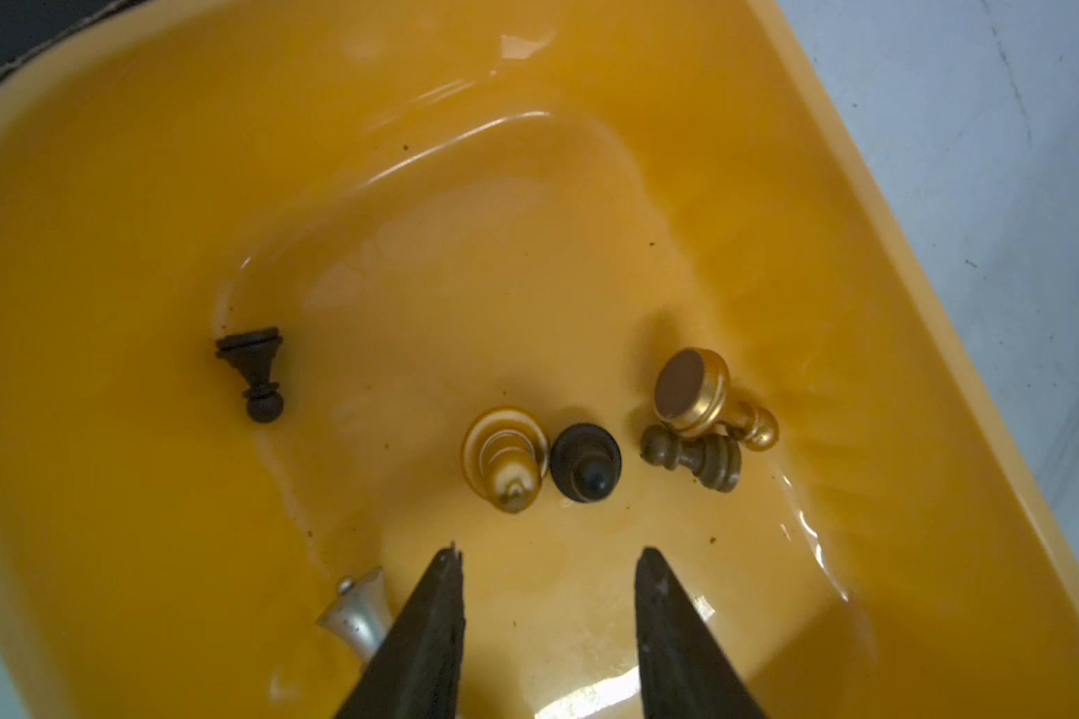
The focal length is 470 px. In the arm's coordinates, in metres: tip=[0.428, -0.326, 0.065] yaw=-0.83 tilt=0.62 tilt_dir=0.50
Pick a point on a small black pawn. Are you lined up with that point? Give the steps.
Small black pawn: pixel (246, 348)
Where the gripper would land if lowered vertically: (511, 509)
Offset right in the picture: about -0.069 m
Offset up in the picture: about 0.043 m
Picture right, in the arm's axes = (cos(yaw), sin(yaw)) = (cos(-0.83), sin(-0.83)) = (0.675, -0.738)
Picture up, in the arm's axes = (-sin(yaw), cos(yaw)) = (0.738, 0.675)
Move = offset right * picture right + offset up * picture up = -0.069 * (0.675, -0.738) + 0.043 * (0.738, 0.675) = (-0.015, 0.080) m
New position = tip + move = (0.428, -0.326) + (-0.015, 0.080) = (0.413, -0.246) m
Length of the move = sqrt((-0.015)^2 + 0.080^2) = 0.081 m
Lined up (within 0.02 m)? 0.081 >= 0.02, so no
